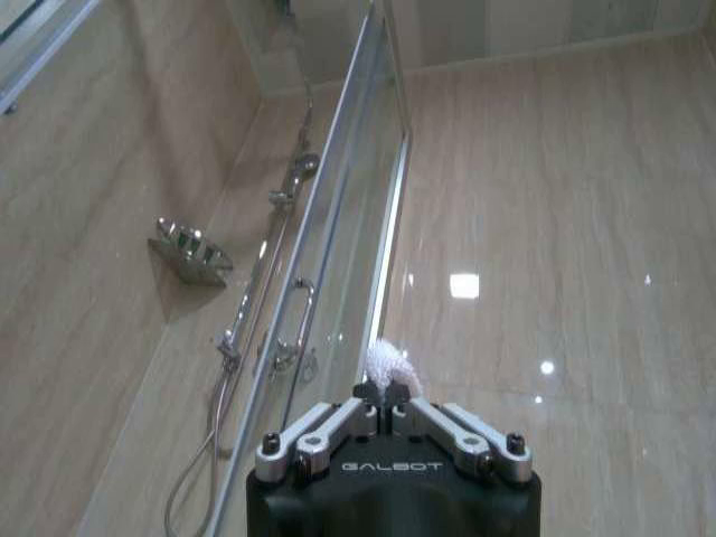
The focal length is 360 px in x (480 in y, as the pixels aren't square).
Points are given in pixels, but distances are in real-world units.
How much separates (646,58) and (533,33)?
1.382 ft

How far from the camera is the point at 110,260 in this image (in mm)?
1202

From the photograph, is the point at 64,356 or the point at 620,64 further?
the point at 620,64

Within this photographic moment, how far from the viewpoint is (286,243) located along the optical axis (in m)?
1.451

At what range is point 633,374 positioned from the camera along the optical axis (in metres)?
0.938

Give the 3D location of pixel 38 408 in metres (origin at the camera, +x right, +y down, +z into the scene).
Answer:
(-0.918, 0.287, 1.016)

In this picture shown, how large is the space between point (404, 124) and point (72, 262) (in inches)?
47.27

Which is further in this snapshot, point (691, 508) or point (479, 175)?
point (479, 175)

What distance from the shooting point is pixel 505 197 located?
1283 mm

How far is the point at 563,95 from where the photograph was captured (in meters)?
1.422

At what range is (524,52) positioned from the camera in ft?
5.118

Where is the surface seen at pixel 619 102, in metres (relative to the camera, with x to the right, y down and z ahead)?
(0.952, -0.477, 1.340)

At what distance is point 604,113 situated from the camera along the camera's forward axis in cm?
133.2

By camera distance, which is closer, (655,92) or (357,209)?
(357,209)

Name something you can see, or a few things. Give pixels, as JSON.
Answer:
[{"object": "towel", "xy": [387, 360]}]

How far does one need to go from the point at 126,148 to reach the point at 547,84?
1.610 meters

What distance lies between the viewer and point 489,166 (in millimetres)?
1361

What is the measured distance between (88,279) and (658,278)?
5.624ft
